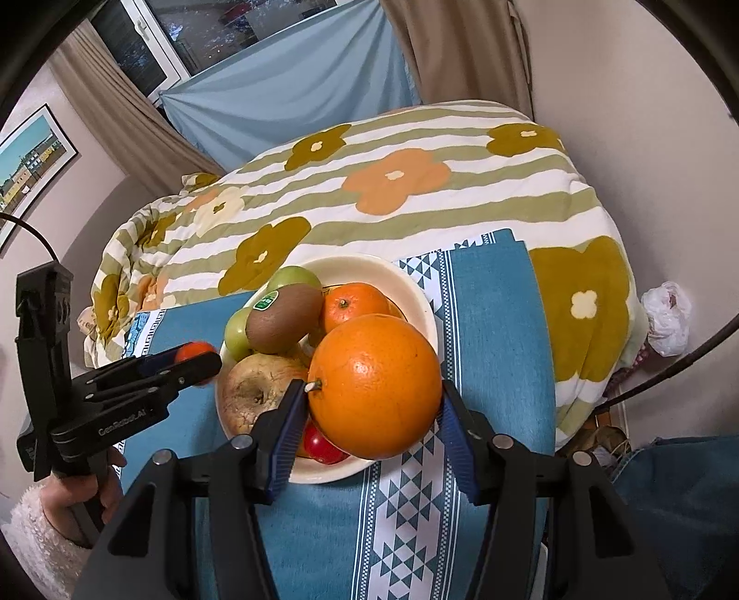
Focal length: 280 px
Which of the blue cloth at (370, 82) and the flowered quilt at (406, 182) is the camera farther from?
The blue cloth
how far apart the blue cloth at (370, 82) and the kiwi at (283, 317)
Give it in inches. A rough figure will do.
55 inches
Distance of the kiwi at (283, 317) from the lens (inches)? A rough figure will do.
7 inches
